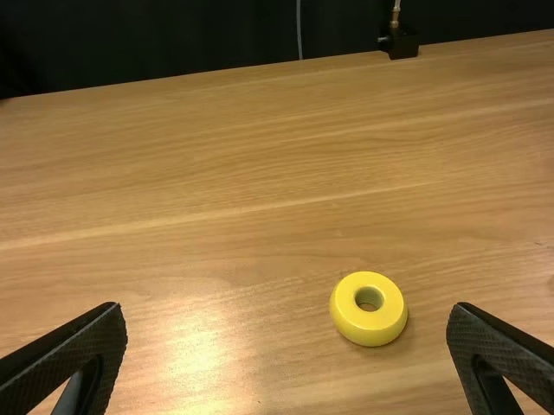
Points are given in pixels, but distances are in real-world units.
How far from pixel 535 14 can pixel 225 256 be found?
2.333ft

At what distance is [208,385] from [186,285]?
77mm

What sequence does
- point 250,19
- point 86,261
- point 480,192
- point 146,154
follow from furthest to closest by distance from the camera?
point 250,19
point 146,154
point 480,192
point 86,261

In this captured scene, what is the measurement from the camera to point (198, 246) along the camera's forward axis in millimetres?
282

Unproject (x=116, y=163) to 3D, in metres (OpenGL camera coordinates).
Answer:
(-0.186, 0.048, -0.384)

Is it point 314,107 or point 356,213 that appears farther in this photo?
point 314,107

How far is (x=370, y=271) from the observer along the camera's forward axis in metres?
0.227

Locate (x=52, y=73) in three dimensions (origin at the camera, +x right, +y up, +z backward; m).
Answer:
(-0.383, 0.223, -0.564)

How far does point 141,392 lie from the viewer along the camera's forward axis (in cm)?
20.0

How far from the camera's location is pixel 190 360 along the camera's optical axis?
0.212m

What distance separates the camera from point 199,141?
0.405 m

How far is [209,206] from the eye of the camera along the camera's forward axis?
0.319 metres

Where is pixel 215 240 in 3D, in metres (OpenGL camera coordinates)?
(-0.055, -0.030, -0.286)

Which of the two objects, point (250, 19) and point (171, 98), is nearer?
point (171, 98)

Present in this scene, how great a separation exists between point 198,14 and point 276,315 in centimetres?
50.3

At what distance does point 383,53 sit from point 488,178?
345 millimetres

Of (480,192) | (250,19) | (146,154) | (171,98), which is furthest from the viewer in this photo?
(250,19)

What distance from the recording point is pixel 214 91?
50.8 cm

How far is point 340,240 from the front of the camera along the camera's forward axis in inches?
10.84

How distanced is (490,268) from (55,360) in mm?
268

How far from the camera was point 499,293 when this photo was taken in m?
0.229

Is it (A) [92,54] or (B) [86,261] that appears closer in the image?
(B) [86,261]

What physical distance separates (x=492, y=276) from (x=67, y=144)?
47.9cm
